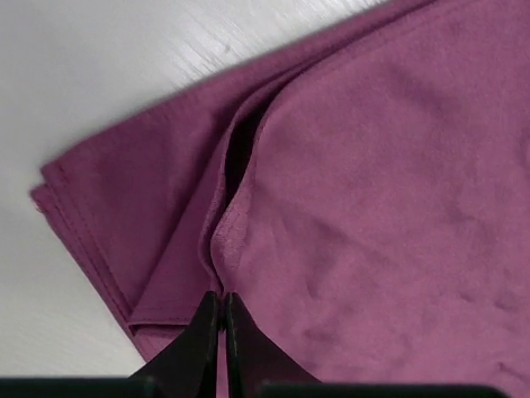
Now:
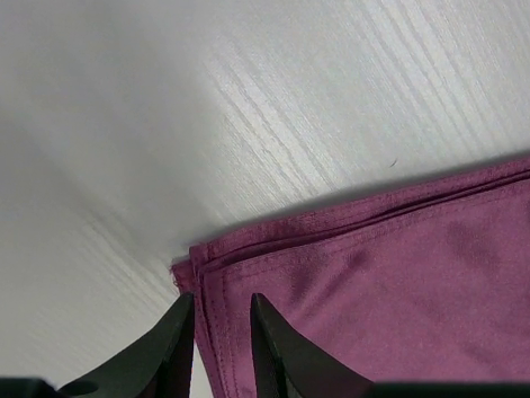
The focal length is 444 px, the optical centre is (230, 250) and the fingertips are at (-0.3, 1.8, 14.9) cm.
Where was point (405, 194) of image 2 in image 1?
[236, 79]
